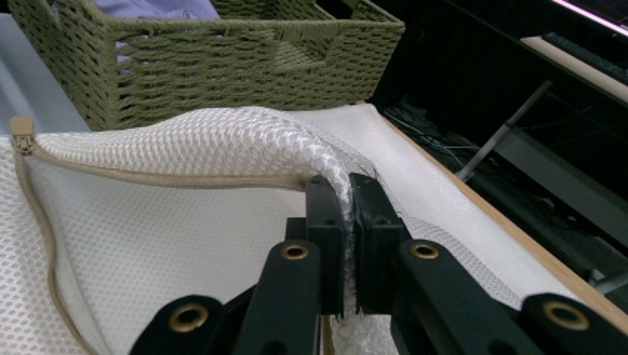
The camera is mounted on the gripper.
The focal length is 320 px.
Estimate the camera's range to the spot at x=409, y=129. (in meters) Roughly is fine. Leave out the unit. 1.88
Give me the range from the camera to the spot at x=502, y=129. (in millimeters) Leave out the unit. 1463
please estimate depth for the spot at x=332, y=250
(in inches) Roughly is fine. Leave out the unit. 3
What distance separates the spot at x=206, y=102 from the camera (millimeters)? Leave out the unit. 286
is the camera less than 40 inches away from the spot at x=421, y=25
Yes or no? No
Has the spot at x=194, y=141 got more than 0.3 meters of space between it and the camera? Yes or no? No
